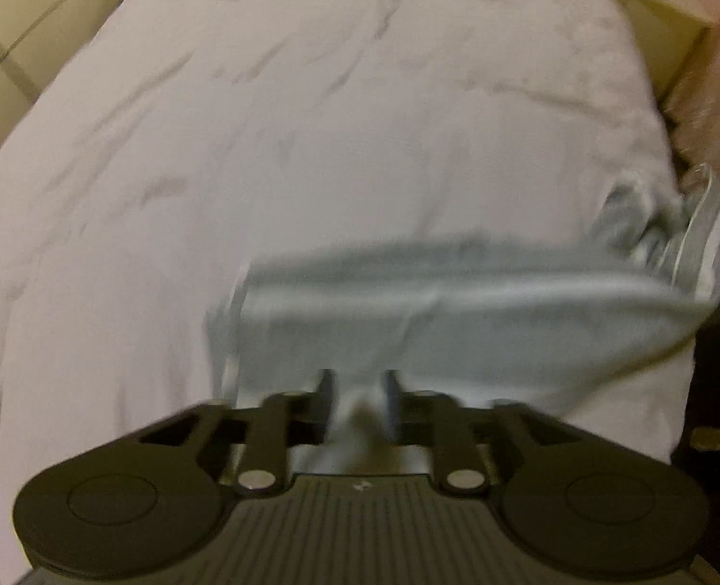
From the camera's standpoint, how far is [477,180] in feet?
0.87

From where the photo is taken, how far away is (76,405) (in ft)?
0.86

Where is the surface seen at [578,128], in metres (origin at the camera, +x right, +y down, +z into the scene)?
(0.211, -0.162, 0.275)

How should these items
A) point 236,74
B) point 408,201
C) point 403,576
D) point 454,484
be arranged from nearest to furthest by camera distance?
point 403,576
point 454,484
point 408,201
point 236,74

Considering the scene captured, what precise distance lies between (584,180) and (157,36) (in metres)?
0.78

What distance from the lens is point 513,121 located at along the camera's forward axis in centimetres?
28.6

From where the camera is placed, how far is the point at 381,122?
311 mm

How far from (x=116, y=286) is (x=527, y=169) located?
15.67 inches

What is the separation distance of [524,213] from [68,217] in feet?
1.72

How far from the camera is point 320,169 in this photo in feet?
0.98

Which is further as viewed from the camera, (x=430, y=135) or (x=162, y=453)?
(x=430, y=135)

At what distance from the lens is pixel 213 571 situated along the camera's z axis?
40mm

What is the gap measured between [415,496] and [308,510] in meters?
0.02

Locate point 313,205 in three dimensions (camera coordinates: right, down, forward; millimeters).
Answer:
(-38, -71, 285)

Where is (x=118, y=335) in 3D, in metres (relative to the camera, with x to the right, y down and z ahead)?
(-0.227, 0.038, 0.280)

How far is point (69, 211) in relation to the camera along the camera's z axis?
354 mm

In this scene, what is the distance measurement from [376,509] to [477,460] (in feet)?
0.08

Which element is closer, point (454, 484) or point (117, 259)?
point (454, 484)

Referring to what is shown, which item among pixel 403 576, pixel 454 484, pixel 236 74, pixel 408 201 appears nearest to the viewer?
pixel 403 576

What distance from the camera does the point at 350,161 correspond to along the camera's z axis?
0.976ft

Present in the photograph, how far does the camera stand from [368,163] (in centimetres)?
29.3

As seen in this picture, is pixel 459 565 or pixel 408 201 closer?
pixel 459 565

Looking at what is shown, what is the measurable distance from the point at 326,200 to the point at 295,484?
248 mm
